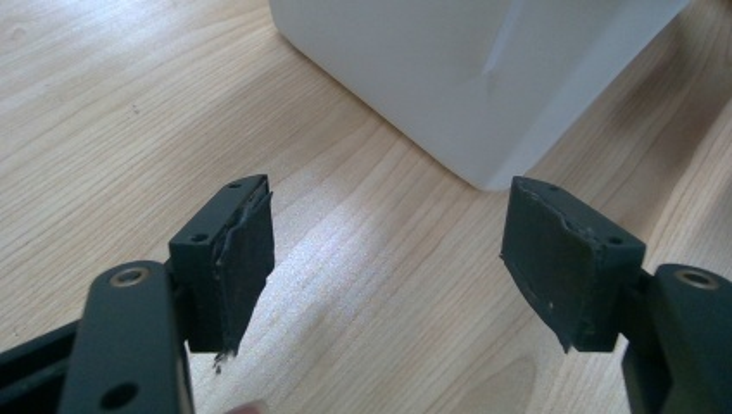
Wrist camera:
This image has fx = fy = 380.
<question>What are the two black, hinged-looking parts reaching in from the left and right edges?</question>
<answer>Gripper fingers</answer>
<question>Need the closer of pixel (494, 250) and the bin near (484, 78) to the camera.</question>
<answer>bin near (484, 78)</answer>
<question>In terms of distance to the camera, which is greater: pixel (230, 397) or pixel (0, 223)?</question>
<answer>pixel (0, 223)</answer>
<question>Can you tell if pixel (159, 95) is closer to the camera than pixel (598, 221)?</question>
<answer>No</answer>
<question>How far from the camera would you say pixel (126, 133) is in mm? Roughly is fine. Digits only.</question>
<answer>179</answer>
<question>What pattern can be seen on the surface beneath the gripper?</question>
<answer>It has a light wood-grain pattern of fine streaks.</answer>
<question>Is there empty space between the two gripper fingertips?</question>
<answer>Yes, they are open</answer>
